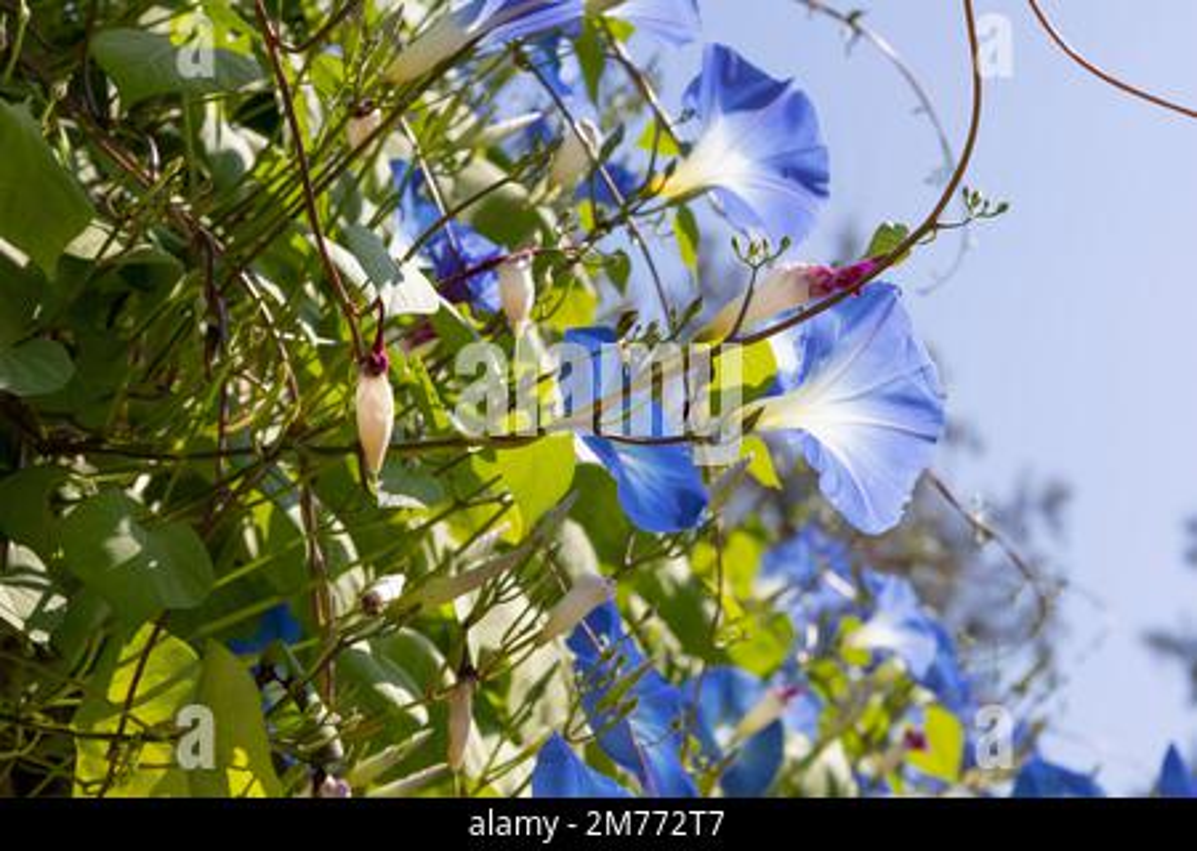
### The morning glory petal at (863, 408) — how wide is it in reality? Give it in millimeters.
That'd be about 74 mm.

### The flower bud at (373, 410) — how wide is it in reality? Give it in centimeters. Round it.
It's about 1 cm across.

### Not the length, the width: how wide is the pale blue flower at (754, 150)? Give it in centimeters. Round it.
About 7 cm across.

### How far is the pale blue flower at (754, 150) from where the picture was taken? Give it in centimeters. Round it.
107 cm, roughly.

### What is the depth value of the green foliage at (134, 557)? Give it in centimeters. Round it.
It's 91 cm away.

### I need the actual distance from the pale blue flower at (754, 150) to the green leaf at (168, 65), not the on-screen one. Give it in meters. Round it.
Somewhere around 0.23 m.

